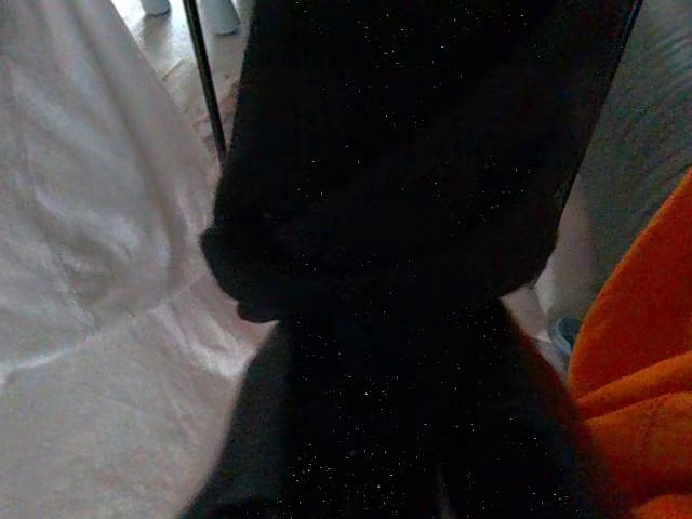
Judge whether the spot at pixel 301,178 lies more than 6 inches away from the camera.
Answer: No
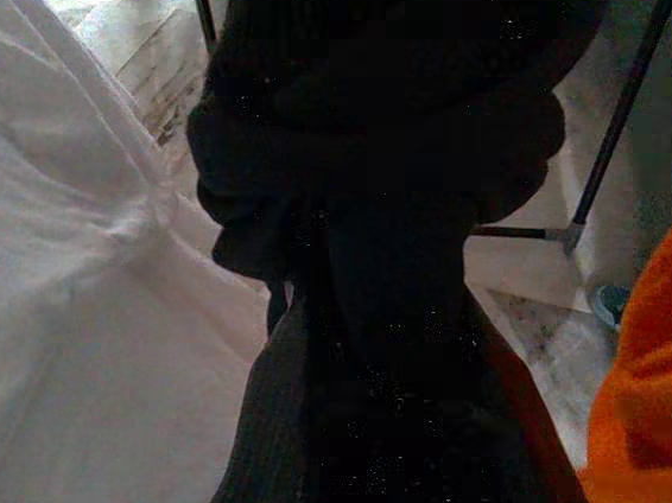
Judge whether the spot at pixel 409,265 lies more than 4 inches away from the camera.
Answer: No
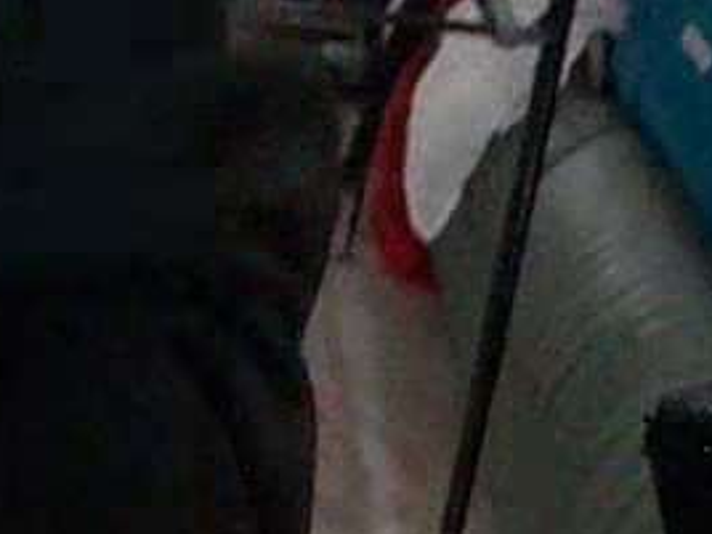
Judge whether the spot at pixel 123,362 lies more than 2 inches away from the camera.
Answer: Yes
